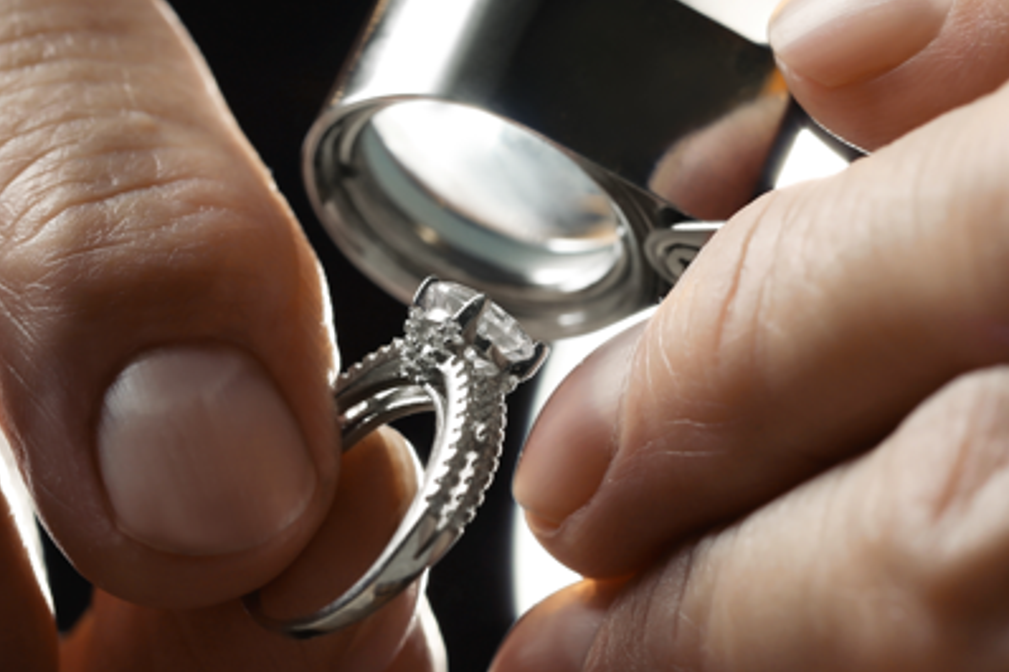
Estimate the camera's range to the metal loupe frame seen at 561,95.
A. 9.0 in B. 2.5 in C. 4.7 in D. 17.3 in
C
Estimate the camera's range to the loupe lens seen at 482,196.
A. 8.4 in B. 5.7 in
B
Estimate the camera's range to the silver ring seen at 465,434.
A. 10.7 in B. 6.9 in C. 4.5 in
C
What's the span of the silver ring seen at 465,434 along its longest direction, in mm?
22 mm
